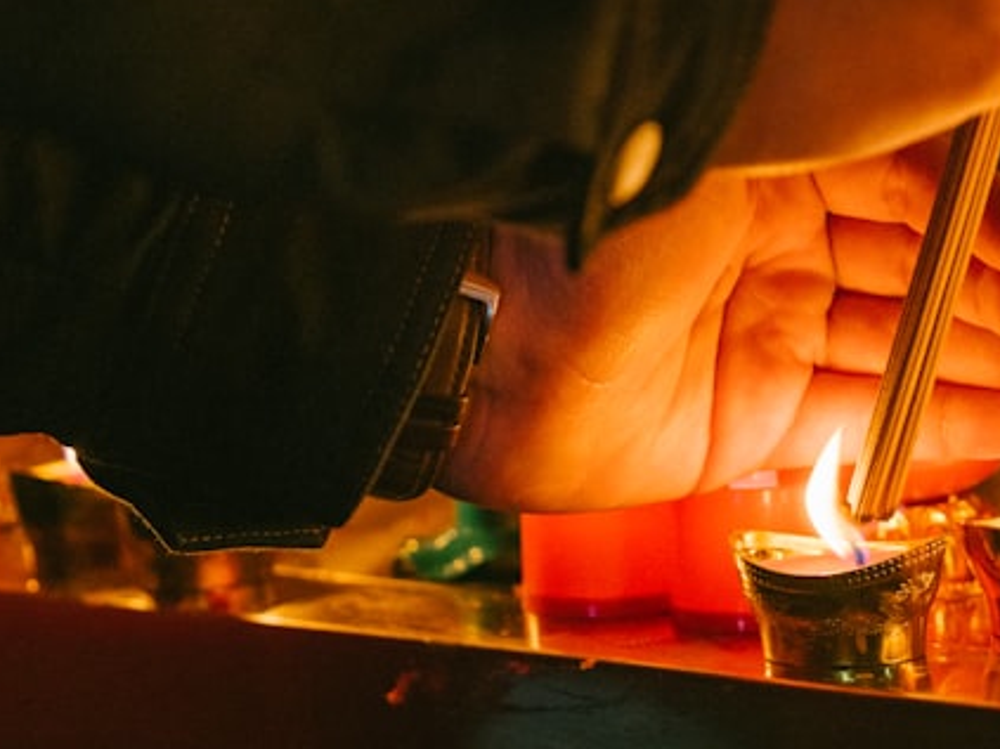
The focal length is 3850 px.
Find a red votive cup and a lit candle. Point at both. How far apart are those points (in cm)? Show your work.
Red votive cup: pixel (599, 563), depth ≈ 121.4 cm
Lit candle: pixel (840, 591), depth ≈ 111.1 cm
Offset in the image plane ≈ 7.1 cm
Depth offset = 121.4 - 111.1 = 10.3 cm
Total distance = √(offset in the image plane² + depth offset²) = √(7.1² + 10.3²) = 12.5 cm
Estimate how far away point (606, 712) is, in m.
1.139
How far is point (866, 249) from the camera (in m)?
1.193
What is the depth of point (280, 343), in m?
1.077
